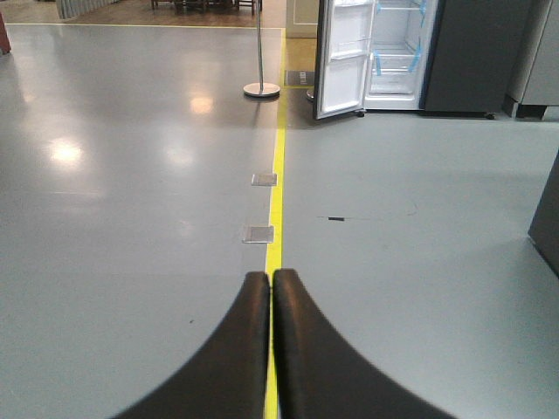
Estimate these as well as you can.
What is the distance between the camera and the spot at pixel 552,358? 3.8 feet
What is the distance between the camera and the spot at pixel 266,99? 9.9 feet
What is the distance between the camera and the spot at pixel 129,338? 4.0 feet
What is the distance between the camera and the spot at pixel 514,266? 4.9 feet
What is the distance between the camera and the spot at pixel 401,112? 9.1 feet
